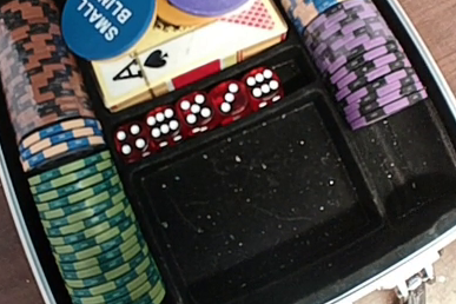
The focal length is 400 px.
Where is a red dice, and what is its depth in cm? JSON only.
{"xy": [262, 81], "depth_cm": 17.7}
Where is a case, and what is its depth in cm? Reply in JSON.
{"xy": [350, 216], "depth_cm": 17.7}
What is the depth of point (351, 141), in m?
0.170
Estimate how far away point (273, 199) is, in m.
0.182
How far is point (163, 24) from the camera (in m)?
0.181
